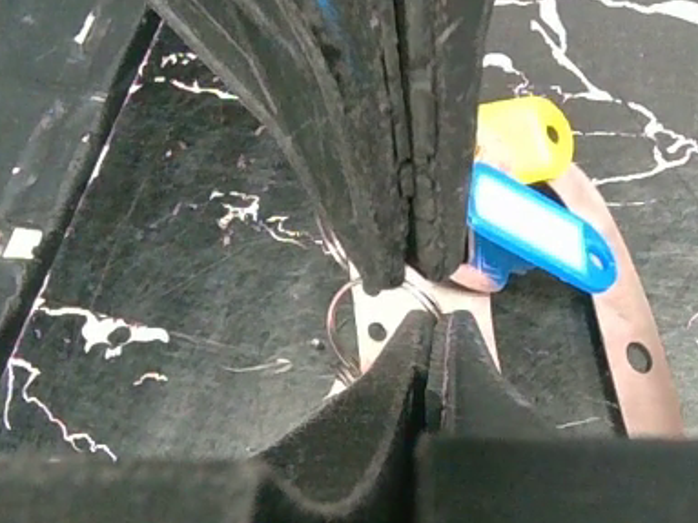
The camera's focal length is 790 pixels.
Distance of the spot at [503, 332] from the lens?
~206 millimetres
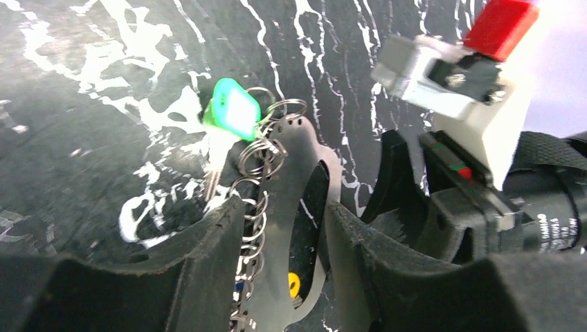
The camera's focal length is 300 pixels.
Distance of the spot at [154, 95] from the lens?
~131 millimetres
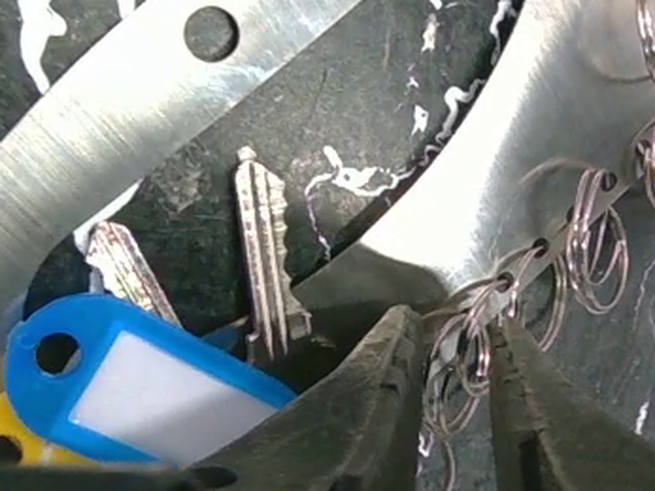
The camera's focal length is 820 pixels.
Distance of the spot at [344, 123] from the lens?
~139 millimetres
